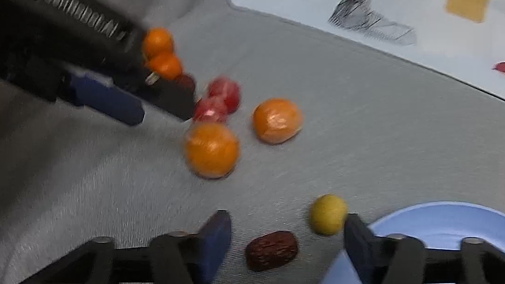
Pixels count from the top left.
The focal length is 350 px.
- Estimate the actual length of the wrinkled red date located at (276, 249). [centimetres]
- 3.3 cm
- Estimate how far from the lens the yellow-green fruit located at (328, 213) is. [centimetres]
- 21.9 cm
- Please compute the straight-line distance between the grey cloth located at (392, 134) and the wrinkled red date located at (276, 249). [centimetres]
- 16.6 cm
